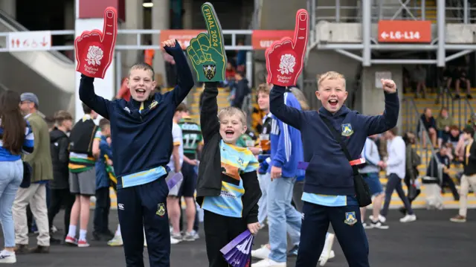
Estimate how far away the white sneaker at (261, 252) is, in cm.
870.3
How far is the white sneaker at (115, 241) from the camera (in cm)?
995.3
